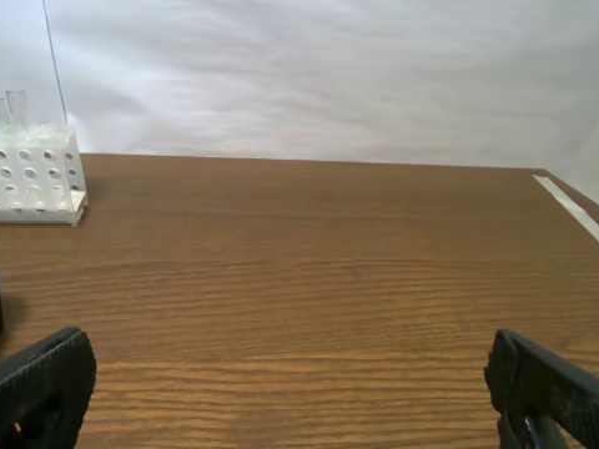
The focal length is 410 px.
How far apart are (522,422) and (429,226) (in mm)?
439

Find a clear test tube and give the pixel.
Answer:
(13, 106)

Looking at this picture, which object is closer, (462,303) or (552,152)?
(462,303)

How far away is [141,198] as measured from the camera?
0.492m

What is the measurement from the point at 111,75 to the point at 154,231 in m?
0.250

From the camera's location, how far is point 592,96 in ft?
2.141

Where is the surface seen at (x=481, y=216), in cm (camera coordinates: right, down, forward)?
(24.0, -1.1, 54.6)

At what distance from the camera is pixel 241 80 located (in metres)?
0.566

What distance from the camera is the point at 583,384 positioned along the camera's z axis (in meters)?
0.072

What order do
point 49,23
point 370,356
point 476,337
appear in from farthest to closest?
1. point 49,23
2. point 476,337
3. point 370,356

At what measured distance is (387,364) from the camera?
316mm

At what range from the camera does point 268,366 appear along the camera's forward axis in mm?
303

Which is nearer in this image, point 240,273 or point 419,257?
point 240,273

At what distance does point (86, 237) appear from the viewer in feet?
1.361

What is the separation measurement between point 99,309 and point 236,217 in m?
0.190

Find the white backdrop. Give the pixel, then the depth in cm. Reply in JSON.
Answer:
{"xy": [327, 75], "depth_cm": 57.8}

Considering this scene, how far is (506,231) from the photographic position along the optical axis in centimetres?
51.7

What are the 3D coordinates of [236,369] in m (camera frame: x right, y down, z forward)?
(-0.046, 0.106, 0.296)

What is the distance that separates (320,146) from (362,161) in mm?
76
